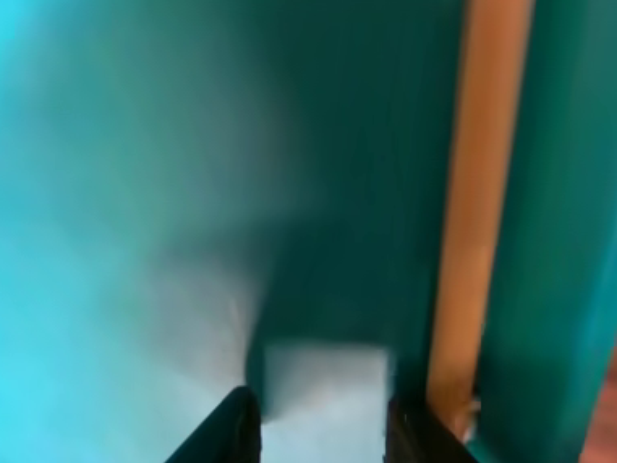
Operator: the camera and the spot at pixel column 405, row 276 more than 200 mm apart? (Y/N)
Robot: N.
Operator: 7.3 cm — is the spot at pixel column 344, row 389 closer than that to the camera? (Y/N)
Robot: N.
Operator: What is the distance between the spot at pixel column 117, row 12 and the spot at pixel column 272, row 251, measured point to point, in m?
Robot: 0.045 m.
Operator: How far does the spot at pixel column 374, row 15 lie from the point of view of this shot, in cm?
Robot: 7.5 cm.
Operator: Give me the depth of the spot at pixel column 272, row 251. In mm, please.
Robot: 90 mm.
